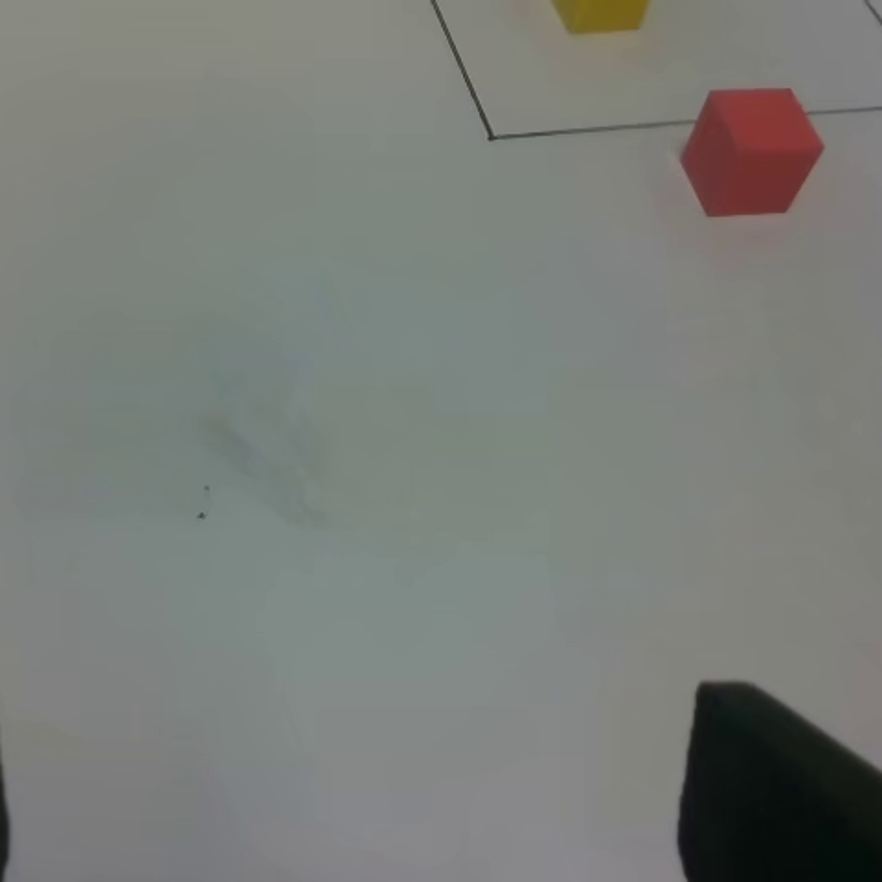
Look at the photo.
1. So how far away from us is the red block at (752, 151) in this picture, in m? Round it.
0.48 metres
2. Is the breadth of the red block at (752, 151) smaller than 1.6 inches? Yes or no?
no
